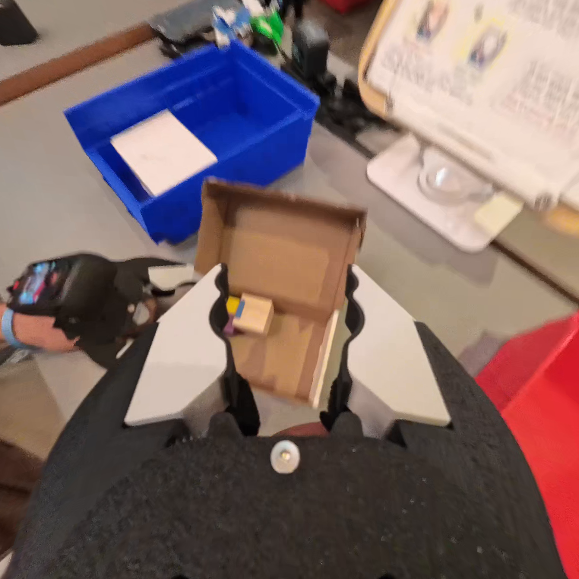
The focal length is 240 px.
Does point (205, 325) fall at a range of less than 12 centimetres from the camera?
Yes
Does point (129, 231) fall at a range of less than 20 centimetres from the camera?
No
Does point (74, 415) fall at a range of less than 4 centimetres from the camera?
No
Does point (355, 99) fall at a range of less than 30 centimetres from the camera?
No
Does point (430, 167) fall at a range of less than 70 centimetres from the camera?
Yes
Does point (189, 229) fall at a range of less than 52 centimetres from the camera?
Yes
